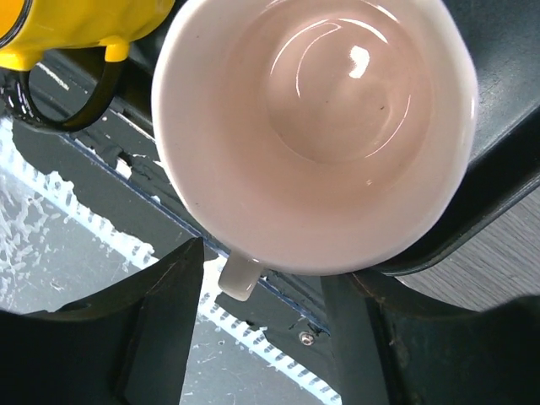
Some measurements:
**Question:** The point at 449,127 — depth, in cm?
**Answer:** About 8.1 cm from the camera.

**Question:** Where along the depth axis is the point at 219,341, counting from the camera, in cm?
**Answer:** The camera is 27.7 cm from the point at 219,341.

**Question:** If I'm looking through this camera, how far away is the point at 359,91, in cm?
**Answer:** 14.6 cm, roughly.

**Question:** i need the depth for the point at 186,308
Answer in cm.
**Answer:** 11.7 cm.

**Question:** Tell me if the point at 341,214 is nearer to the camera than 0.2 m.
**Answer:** Yes.

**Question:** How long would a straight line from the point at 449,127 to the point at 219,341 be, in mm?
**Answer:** The distance is about 250 mm.

